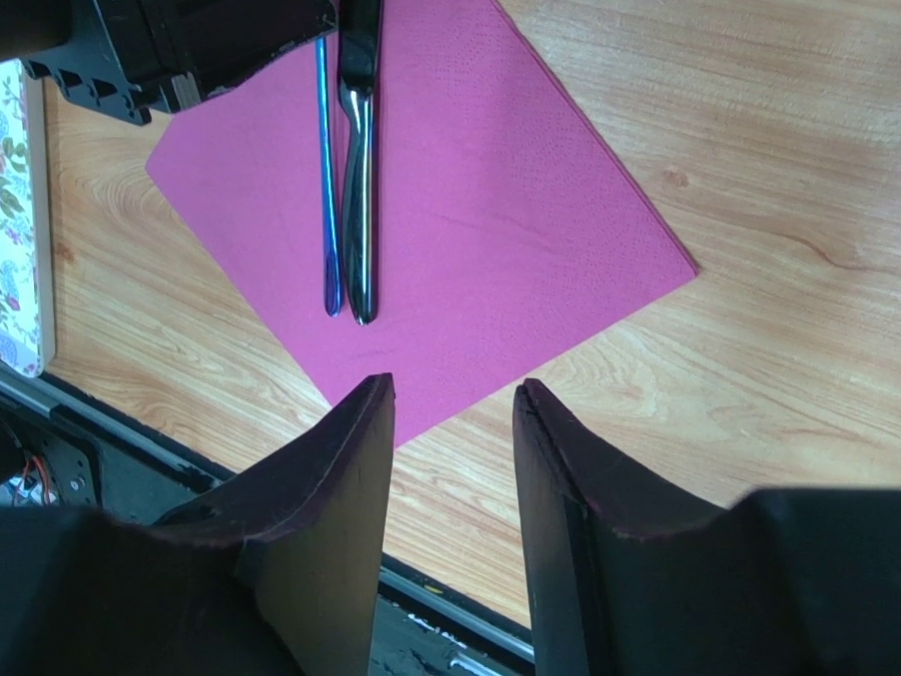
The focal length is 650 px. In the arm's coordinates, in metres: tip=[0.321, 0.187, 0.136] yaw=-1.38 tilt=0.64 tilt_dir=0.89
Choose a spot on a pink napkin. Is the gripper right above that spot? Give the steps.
Pink napkin: at (528, 245)
Spot straight below the gripper: (588, 245)
Gap right in the image ≈ -0.025 m
Gap up in the image ≈ -0.002 m
Image right, in the arm's axes = (cos(yaw), sin(yaw)) = (cos(-1.38), sin(-1.38)) = (0.190, -0.982)
Image up, in the arm's axes = (-sin(yaw), cos(yaw)) = (0.982, 0.190)
Move = gap right × image right + gap up × image up = -0.025 × (0.190, -0.982) + (-0.002) × (0.982, 0.190) = (-0.007, 0.024) m
Target = tip + move = (0.321, 0.187) + (-0.007, 0.024) = (0.314, 0.211) m
Distance to move = √((-0.007)² + 0.024²) = 0.025 m
Lined up (within 0.02 m)? 0.025 ≥ 0.02, so no
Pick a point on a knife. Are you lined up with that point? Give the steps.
Knife: at (361, 218)
Spot straight below the gripper: (588, 245)
Gap right in the image ≈ -0.101 m
Gap up in the image ≈ 0.002 m
Image right, in the arm's axes = (cos(yaw), sin(yaw)) = (cos(-1.38), sin(-1.38)) = (0.190, -0.982)
Image up, in the arm's axes = (-sin(yaw), cos(yaw)) = (0.982, 0.190)
Move = gap right × image right + gap up × image up = -0.101 × (0.190, -0.982) + 0.002 × (0.982, 0.190) = (-0.017, 0.100) m
Target = tip + move = (0.321, 0.187) + (-0.017, 0.100) = (0.304, 0.287) m
Distance to move = √((-0.017)² + 0.100²) = 0.101 m
Lined up (within 0.02 m)? 0.101 ≥ 0.02, so no
